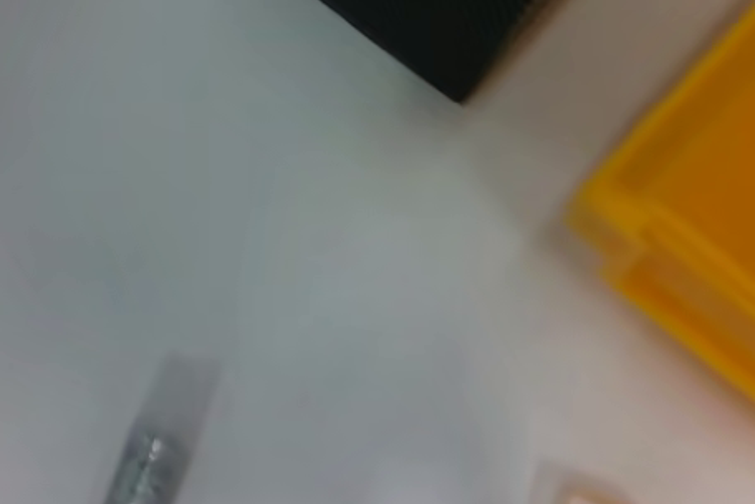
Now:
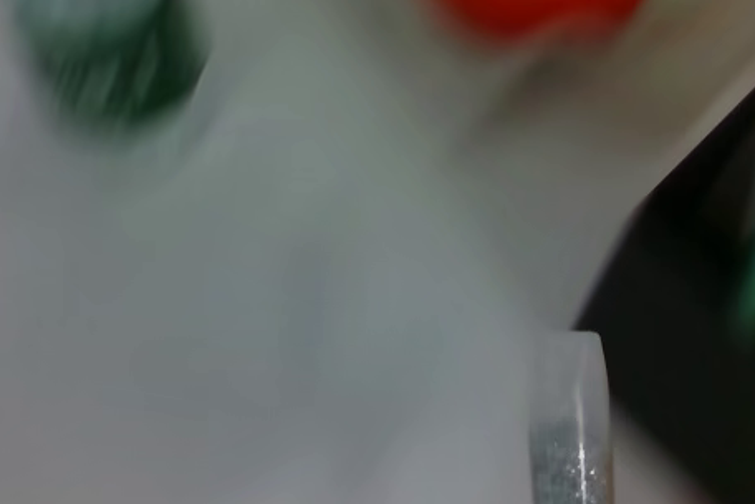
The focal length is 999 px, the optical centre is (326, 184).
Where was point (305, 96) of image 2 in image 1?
out of view
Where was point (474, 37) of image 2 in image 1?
out of view
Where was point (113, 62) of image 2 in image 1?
out of view
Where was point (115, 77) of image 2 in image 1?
out of view
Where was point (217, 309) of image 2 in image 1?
out of view
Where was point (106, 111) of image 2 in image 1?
out of view
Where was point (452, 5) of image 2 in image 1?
out of view
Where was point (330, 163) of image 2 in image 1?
out of view
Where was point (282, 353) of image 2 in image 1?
out of view
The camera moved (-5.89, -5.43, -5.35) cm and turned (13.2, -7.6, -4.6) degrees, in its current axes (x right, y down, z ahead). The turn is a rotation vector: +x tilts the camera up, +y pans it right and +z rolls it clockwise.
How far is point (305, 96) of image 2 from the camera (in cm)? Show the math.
Match in image 1: out of view, so can't triangulate
Estimated depth ≈ 37.6 cm
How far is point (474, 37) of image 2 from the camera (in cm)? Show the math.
Match in image 1: out of view, so can't triangulate
Estimated depth ≈ 34.4 cm
